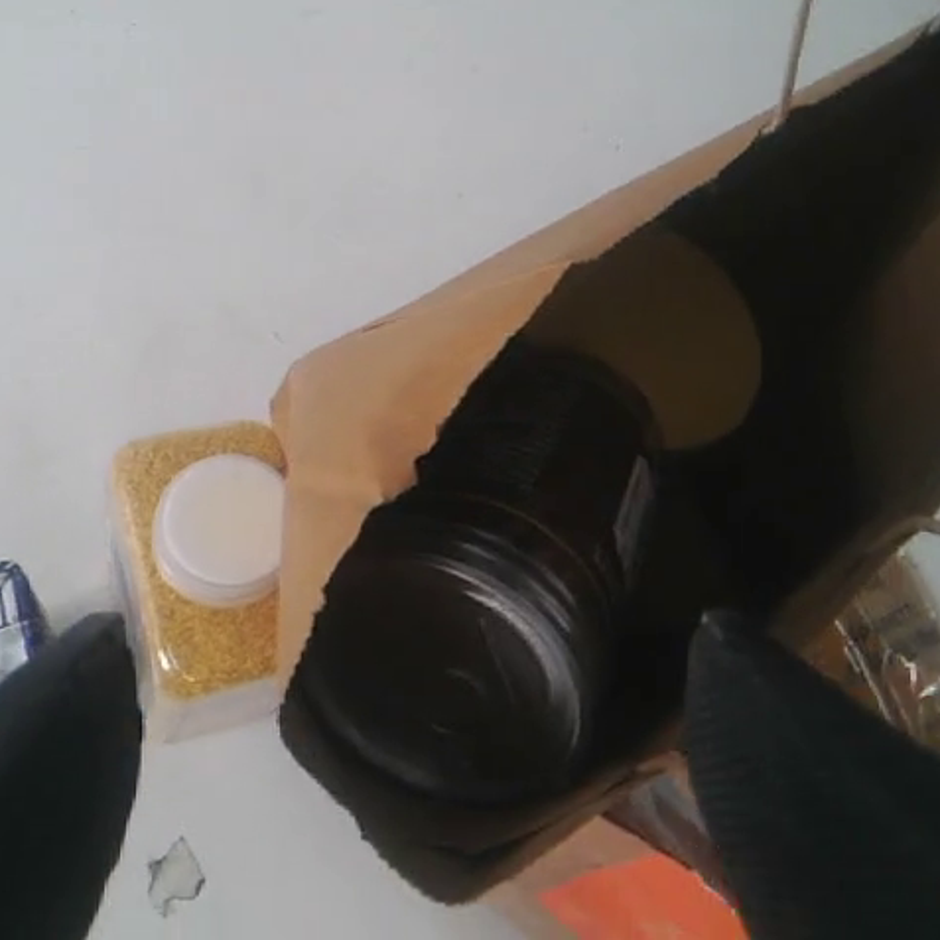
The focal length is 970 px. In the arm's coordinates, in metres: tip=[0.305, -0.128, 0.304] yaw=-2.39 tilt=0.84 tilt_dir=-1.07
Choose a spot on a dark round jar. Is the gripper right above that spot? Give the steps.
Dark round jar: pixel (454, 645)
Going straight down, the gripper lands at: (191, 826)
Error right in the image ~ 0.038 m
Error up in the image ~ 0.027 m
Image right, in the arm's axes = (cos(yaw), sin(yaw)) = (cos(-2.39), sin(-2.39)) = (-0.731, -0.683)
Image up, in the arm's axes = (-sin(yaw), cos(yaw)) = (0.683, -0.731)
Move = error right * image right + error up * image up = 0.038 * (-0.731, -0.683) + 0.027 * (0.683, -0.731) = (-0.009, -0.046) m
New position = tip + move = (0.305, -0.128) + (-0.009, -0.046) = (0.296, -0.174) m
Distance to move = sqrt((-0.009)**2 + (-0.046)**2) = 0.047 m
Lined up (within 0.02 m)? 0.047 >= 0.02, so no
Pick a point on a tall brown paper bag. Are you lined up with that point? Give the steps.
Tall brown paper bag: pixel (367, 399)
Going straight down, the gripper lands at: (191, 826)
Error right in the image ~ 0.012 m
Error up in the image ~ 0.080 m
Image right, in the arm's axes = (cos(yaw), sin(yaw)) = (cos(-2.39), sin(-2.39)) = (-0.731, -0.683)
Image up, in the arm's axes = (-sin(yaw), cos(yaw)) = (0.683, -0.731)
Move = error right * image right + error up * image up = 0.012 * (-0.731, -0.683) + 0.080 * (0.683, -0.731) = (0.046, -0.067) m
New position = tip + move = (0.305, -0.128) + (0.046, -0.067) = (0.351, -0.195) m
Distance to move = sqrt(0.046**2 + (-0.067)**2) = 0.081 m
Lined up (within 0.02 m)? 0.081 >= 0.02, so no
